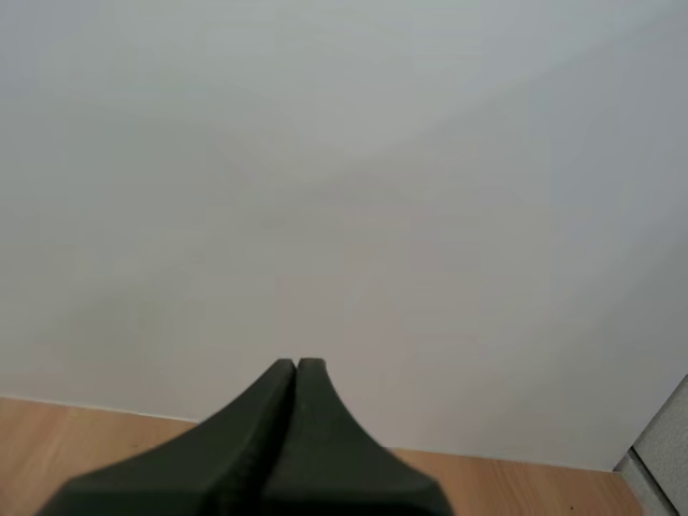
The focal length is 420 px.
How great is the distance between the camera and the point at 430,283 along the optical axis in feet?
1.266

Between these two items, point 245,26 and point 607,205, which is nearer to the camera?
point 245,26

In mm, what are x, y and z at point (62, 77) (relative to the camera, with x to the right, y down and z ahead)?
(-204, -133, 297)

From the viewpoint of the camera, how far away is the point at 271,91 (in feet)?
0.992

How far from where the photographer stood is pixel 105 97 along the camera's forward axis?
30.4 centimetres

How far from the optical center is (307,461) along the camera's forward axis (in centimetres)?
6.1

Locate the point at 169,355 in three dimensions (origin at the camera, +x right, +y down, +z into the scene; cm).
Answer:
(-18.5, 9.7, 43.2)

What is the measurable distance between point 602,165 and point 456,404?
0.287 metres

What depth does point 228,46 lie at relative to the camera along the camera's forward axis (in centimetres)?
28.7

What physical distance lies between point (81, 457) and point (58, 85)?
0.360 metres

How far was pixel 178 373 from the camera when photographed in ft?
1.461

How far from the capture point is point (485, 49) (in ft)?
0.949

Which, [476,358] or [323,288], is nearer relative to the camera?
[323,288]

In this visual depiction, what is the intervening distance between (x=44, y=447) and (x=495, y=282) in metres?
0.485

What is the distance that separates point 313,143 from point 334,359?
223mm

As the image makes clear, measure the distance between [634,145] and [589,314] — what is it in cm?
16.5

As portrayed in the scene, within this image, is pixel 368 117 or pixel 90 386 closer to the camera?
pixel 368 117

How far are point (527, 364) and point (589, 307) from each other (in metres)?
0.086

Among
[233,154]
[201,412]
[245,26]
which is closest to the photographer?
[245,26]

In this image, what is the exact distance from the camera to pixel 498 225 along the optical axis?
35.7cm

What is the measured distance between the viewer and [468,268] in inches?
14.87

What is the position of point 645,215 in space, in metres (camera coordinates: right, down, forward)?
(0.256, -0.040, 0.353)

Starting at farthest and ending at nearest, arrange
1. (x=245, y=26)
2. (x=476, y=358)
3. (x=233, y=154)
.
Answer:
(x=476, y=358) → (x=233, y=154) → (x=245, y=26)
